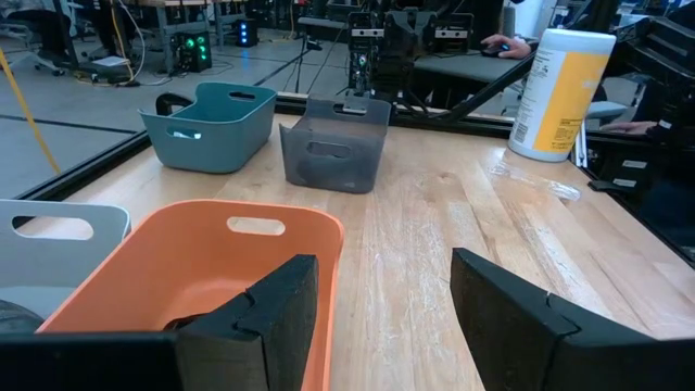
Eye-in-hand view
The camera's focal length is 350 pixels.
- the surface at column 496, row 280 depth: 8.1 cm
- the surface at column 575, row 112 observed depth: 59.3 cm
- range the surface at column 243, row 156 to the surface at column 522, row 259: 38.4 cm
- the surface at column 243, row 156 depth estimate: 50.4 cm
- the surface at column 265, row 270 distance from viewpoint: 30.8 cm
